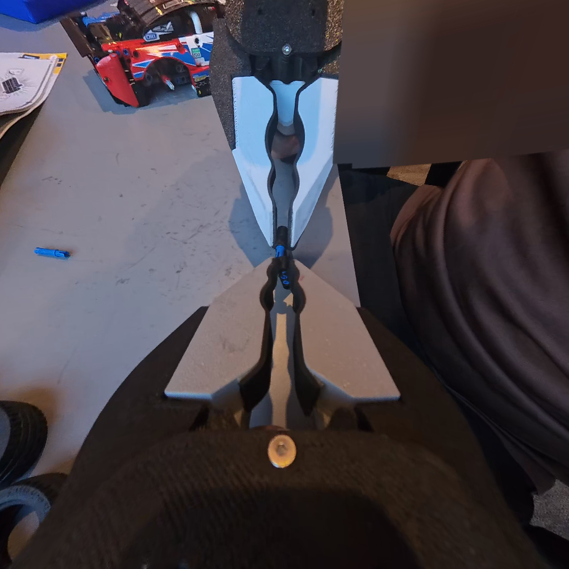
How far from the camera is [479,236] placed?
210mm

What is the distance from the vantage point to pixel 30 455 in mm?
127

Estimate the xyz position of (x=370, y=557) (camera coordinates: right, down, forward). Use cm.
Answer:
(1.4, 4.3, 3.8)

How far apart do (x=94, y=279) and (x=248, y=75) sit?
17.8 cm

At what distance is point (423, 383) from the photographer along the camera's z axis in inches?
2.66

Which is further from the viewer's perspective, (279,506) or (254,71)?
(254,71)

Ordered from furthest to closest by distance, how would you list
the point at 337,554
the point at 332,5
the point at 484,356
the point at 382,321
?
1. the point at 382,321
2. the point at 484,356
3. the point at 332,5
4. the point at 337,554

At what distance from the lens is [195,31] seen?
0.925ft

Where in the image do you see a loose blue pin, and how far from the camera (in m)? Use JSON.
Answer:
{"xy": [52, 252], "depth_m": 0.184}

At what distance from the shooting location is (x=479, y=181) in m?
0.231

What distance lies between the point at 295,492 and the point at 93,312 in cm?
18.9

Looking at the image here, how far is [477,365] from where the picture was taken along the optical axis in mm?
215

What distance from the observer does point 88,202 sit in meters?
0.215

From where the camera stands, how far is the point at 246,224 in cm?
21.8

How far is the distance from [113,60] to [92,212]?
168mm

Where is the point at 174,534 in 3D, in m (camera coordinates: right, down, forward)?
(-0.018, 0.042, 0.040)

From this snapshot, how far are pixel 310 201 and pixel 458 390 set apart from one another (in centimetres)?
25.2

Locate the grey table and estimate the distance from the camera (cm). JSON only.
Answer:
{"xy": [123, 200], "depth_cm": 21.9}

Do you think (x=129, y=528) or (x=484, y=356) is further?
(x=484, y=356)
